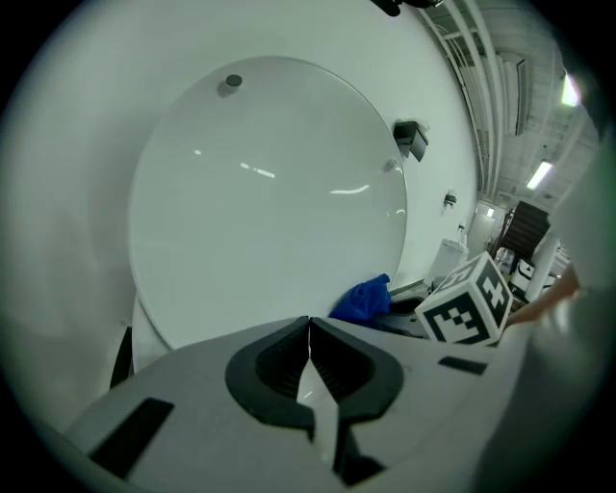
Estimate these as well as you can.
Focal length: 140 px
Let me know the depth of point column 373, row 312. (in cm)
Somewhere near 21.6 centimetres.
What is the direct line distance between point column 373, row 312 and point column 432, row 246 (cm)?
~170.5 centimetres
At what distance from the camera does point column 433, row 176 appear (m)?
Close to 0.823 metres.
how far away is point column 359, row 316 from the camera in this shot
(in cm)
Maybe 21.3 centimetres.
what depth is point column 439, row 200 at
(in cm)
Approximately 101.8 centimetres.
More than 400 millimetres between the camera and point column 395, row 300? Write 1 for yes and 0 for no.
0
